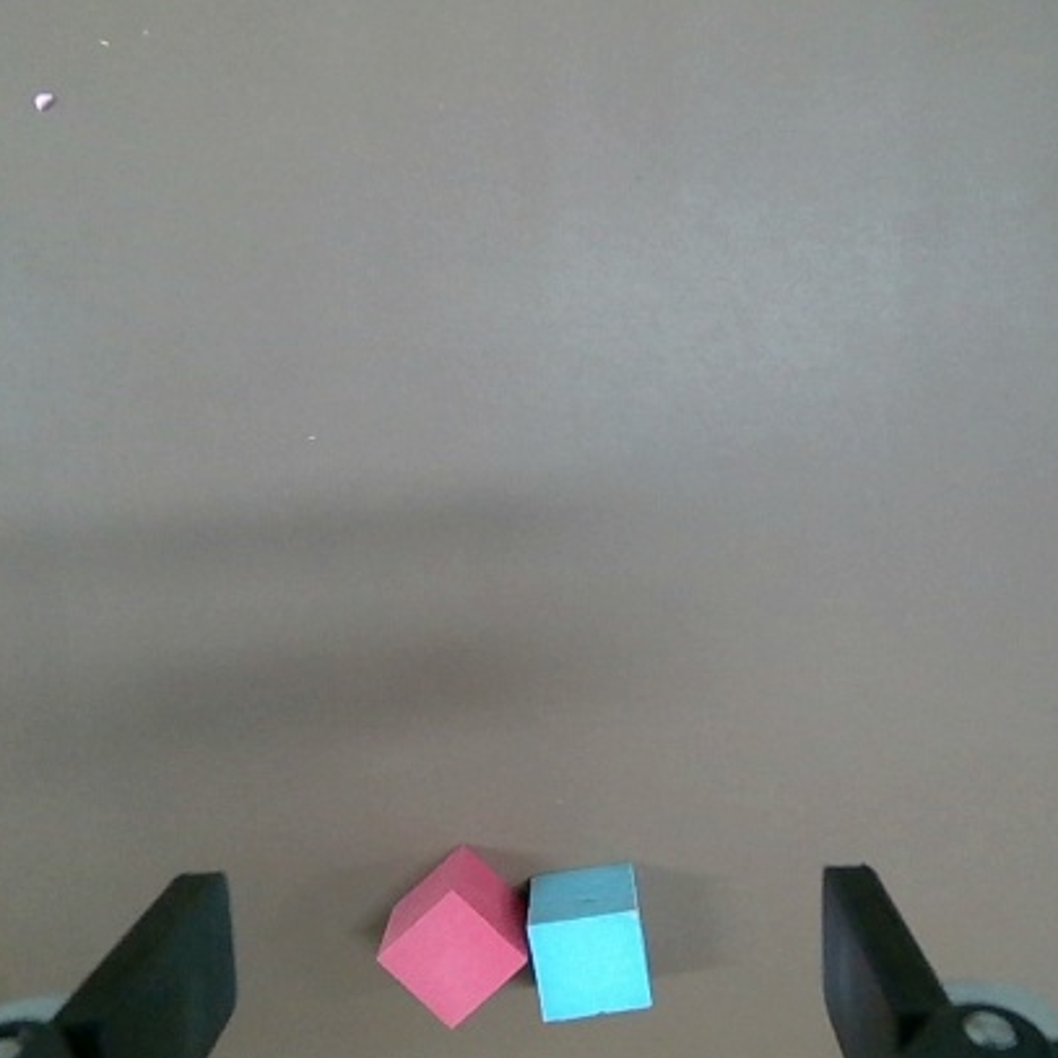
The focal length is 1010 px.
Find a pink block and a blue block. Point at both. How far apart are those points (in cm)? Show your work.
Pink block: pixel (453, 942), depth ≈ 54.8 cm
Blue block: pixel (580, 916), depth ≈ 55.7 cm
Difference in the image plane ≈ 7.0 cm
Depth difference = 55.7 − 54.8 = 0.9 cm
Straight-line distance = √(difference in the image plane² + depth difference²) = √(7.0² + 0.9²) = 7.1 cm
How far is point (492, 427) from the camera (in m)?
0.570
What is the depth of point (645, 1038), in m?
0.619
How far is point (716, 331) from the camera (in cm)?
56.6
